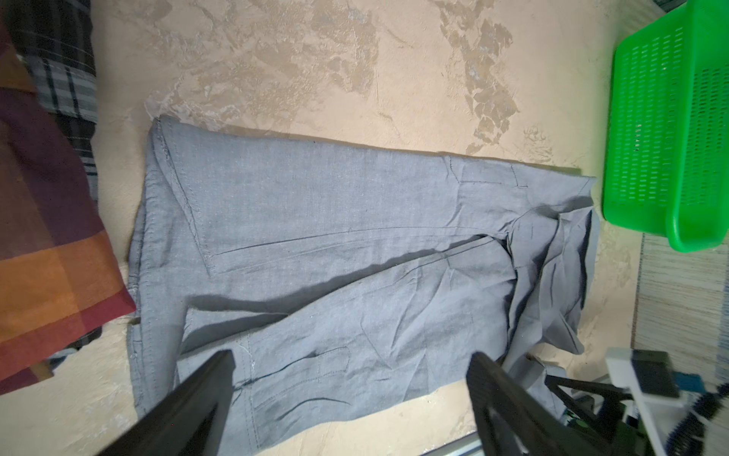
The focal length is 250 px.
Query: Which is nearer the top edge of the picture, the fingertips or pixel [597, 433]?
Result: The fingertips are nearer the top of the picture than pixel [597, 433].
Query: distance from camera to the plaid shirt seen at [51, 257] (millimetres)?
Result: Measured from the camera, the plaid shirt seen at [51, 257] is 131 millimeters away.
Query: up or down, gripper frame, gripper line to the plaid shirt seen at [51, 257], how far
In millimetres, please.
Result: The gripper's vertical error to the plaid shirt seen at [51, 257], expressed in its own frame, is 13 millimeters up.
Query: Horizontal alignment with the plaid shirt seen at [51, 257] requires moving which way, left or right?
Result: Relative to my fingers, the plaid shirt seen at [51, 257] is on my left.
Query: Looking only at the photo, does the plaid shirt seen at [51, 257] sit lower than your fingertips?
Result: No.
